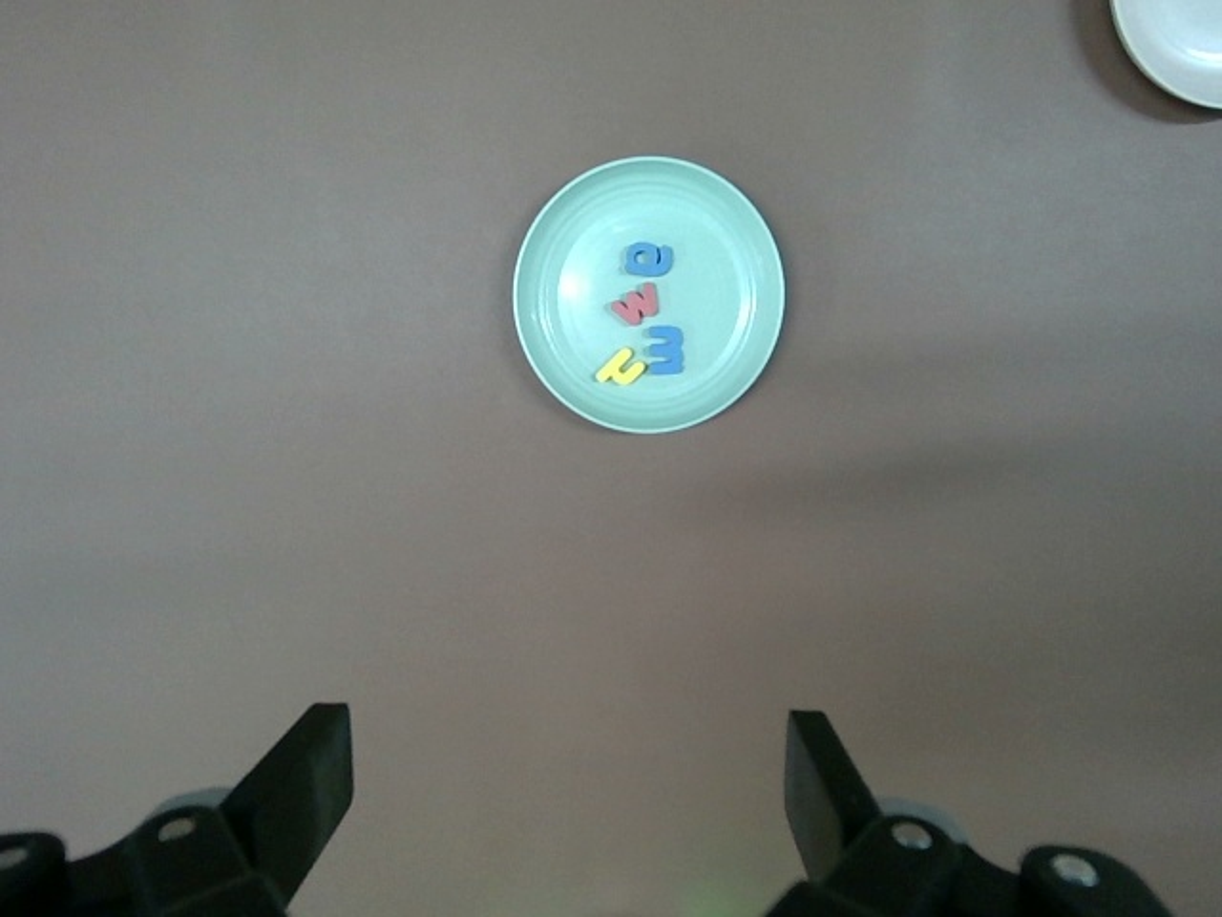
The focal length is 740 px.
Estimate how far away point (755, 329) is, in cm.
55.7
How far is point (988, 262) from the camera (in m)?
0.561
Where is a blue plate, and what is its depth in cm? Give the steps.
Position in the image: (646, 277)
Edges: (649, 157), (649, 432)
Span in the image = 432 - 157 = 275 px
True span ≈ 19.9 cm
Distance from the camera = focal length × true span / span in the image = 740 × 19.9 / 275 = 53.5 cm
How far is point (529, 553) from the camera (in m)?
0.613
